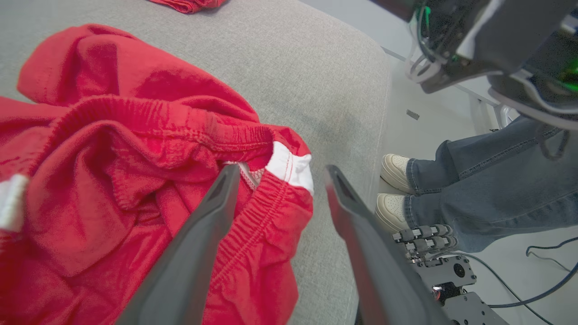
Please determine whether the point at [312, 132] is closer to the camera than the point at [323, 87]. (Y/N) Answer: Y
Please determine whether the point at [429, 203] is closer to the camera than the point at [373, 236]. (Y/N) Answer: N
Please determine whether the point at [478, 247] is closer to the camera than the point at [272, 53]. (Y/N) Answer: N
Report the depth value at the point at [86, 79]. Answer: About 0.142 m
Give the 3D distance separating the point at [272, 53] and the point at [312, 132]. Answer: About 0.134 m
